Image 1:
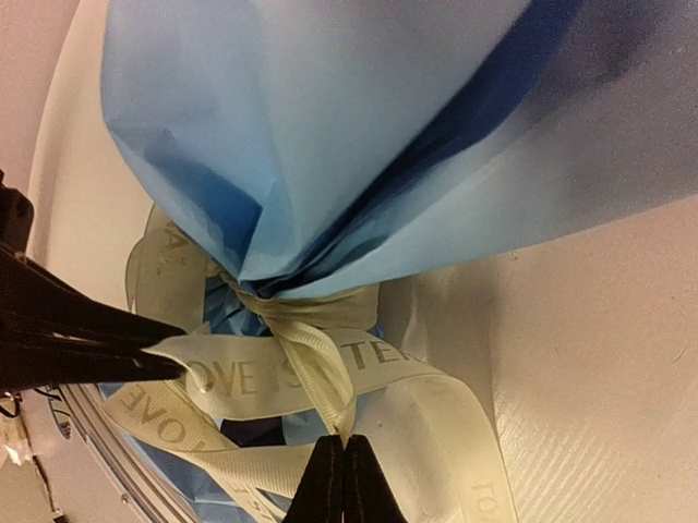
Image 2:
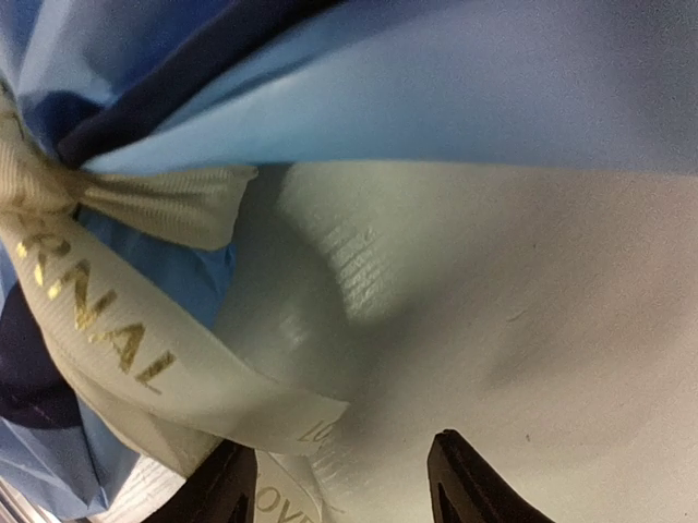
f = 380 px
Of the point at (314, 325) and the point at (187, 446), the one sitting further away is the point at (314, 325).
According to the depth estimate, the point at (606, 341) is 10cm from the camera.
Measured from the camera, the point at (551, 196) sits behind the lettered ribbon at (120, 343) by 4cm.
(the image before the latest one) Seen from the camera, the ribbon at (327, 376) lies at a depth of 10cm.
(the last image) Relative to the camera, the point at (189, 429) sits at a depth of 7cm.
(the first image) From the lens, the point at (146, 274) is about 11cm away.
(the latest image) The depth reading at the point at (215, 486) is 7cm.
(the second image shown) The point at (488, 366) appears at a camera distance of 10cm.
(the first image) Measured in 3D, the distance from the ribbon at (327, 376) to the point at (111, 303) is 26cm.
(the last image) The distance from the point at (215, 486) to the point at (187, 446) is 1cm.
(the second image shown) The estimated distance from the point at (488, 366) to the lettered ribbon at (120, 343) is 10cm.
